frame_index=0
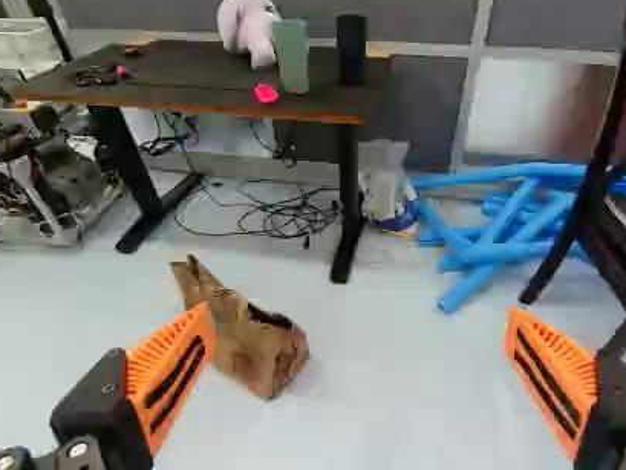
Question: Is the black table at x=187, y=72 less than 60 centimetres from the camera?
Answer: No

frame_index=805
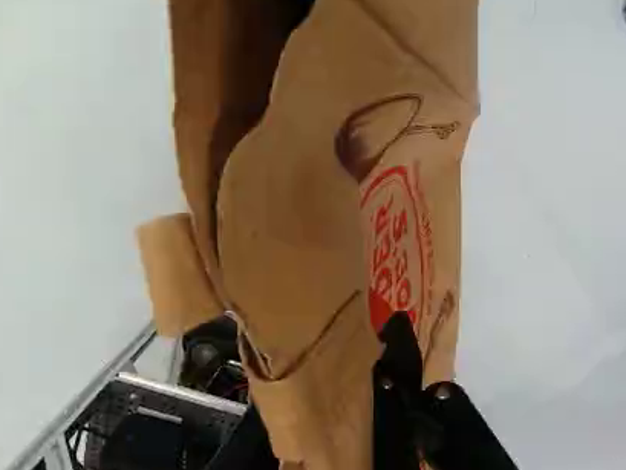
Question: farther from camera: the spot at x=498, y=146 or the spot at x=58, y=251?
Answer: The spot at x=58, y=251

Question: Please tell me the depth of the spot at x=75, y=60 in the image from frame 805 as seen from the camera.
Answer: 69.2 centimetres

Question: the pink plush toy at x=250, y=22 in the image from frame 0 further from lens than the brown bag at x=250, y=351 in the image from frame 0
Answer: Yes

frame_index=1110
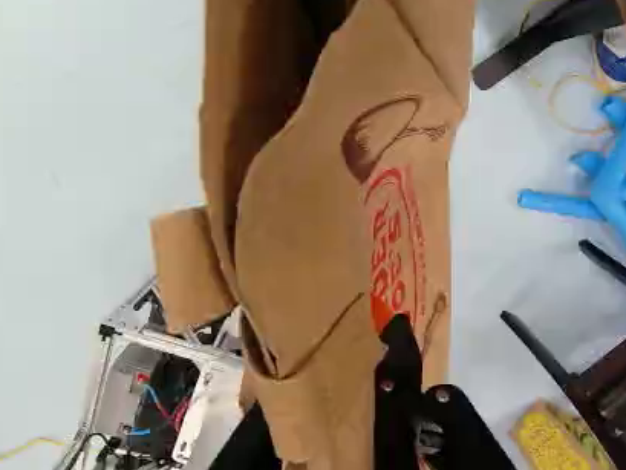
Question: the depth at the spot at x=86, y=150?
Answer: 113.8 centimetres

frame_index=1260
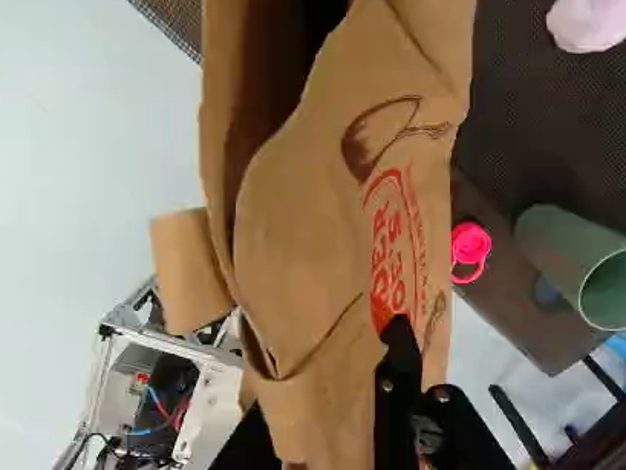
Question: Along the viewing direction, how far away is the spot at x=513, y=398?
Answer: 138.1 centimetres

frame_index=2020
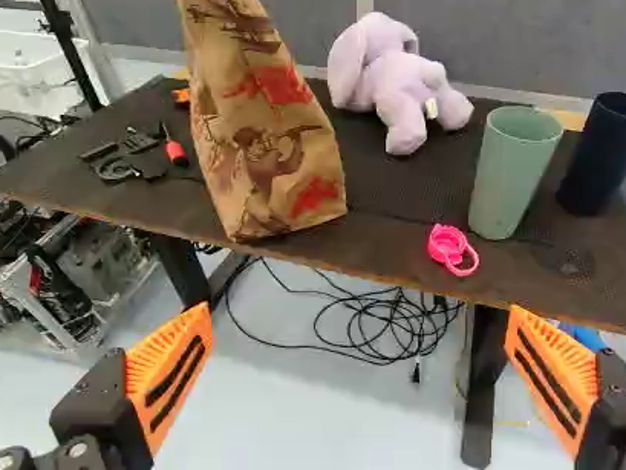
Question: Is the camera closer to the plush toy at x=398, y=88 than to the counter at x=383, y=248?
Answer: No

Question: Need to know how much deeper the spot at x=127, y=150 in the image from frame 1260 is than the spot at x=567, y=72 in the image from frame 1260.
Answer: 73.5 centimetres

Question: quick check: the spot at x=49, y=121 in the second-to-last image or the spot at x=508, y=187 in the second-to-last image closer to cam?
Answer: The spot at x=508, y=187 in the second-to-last image

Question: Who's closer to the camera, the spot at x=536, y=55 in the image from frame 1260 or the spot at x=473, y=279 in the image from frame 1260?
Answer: The spot at x=536, y=55 in the image from frame 1260

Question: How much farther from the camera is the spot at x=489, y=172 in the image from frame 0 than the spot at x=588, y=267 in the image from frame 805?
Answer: 80.0 centimetres

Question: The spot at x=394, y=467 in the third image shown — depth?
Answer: 9.7 centimetres

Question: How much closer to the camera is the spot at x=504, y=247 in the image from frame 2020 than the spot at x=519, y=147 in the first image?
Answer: 94.4 centimetres

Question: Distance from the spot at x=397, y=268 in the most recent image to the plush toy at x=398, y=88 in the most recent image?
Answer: 36.6 centimetres

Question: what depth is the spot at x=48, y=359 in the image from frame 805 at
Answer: 93.2 centimetres

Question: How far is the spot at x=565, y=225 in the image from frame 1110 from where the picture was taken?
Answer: 111.1 centimetres

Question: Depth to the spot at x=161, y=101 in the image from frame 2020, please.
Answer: 91.8 centimetres

